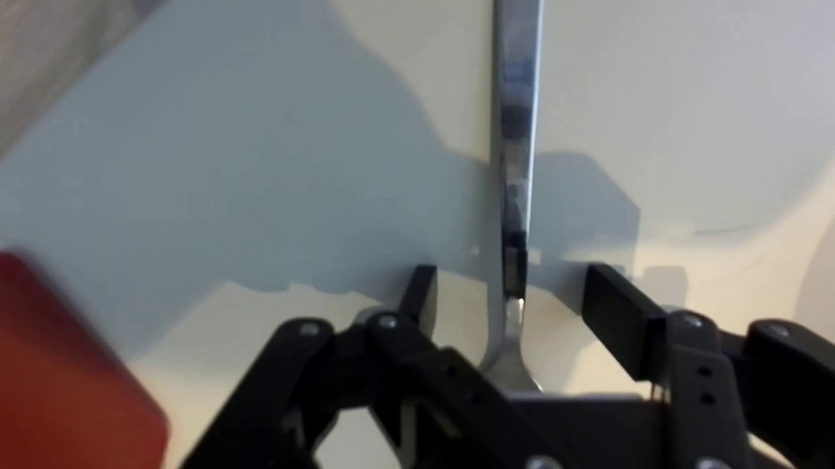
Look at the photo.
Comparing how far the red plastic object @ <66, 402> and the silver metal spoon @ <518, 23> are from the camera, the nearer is the silver metal spoon.
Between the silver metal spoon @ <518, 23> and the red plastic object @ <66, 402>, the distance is 0.191 m.
